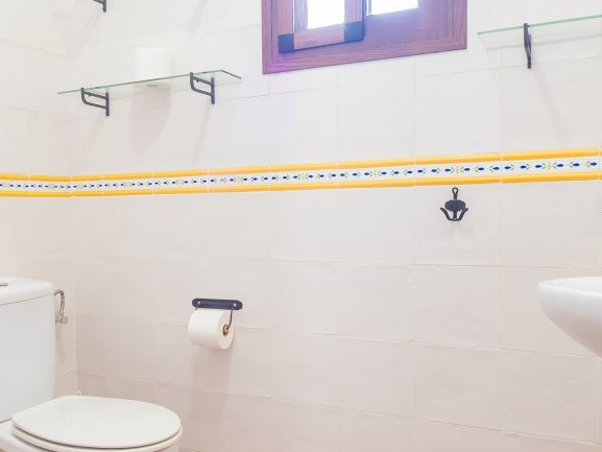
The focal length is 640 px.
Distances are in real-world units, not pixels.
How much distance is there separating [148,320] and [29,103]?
2.58 feet

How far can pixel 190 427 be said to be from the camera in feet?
6.49

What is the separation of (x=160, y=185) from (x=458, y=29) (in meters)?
1.00

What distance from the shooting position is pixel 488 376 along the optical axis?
159cm

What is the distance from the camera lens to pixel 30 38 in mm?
2084

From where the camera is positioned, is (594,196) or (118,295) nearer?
(594,196)

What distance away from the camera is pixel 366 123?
5.80ft

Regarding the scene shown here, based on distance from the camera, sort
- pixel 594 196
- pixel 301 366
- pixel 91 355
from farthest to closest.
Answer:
pixel 91 355 > pixel 301 366 > pixel 594 196

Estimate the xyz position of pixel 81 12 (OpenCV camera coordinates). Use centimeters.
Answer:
(-74, -71, 221)

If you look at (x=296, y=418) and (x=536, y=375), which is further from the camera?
(x=296, y=418)

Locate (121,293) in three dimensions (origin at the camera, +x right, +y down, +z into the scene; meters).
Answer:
(-0.60, 0.23, 2.11)

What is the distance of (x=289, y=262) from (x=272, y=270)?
0.20 ft

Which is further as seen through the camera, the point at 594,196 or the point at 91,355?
the point at 91,355

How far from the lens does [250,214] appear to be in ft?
6.25

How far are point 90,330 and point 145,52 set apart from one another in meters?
0.94

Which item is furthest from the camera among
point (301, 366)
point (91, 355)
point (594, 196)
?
point (91, 355)

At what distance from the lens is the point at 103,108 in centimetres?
216

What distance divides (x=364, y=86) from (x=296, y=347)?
0.75 meters

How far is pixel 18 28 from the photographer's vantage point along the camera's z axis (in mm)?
2039

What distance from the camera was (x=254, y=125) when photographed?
6.29 feet

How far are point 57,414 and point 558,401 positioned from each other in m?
1.28

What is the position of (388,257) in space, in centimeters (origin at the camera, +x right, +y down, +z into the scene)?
(24, 9, 172)

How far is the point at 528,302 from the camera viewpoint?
5.10 ft
